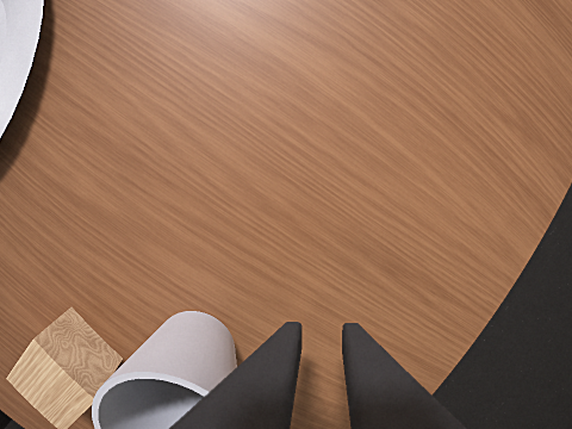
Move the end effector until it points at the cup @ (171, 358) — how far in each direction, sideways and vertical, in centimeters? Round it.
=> 6 centimetres left and 1 centimetre down.
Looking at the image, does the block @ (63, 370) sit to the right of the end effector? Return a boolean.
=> false
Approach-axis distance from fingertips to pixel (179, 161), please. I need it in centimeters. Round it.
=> 4 centimetres.
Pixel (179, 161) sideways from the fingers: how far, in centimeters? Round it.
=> Roughly 7 centimetres left.
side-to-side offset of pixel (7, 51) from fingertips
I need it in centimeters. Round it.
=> Approximately 19 centimetres left.
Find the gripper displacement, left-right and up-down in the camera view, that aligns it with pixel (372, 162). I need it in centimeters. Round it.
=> I'd say 3 centimetres right and 7 centimetres up.
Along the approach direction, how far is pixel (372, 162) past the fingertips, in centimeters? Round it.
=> Roughly 6 centimetres.
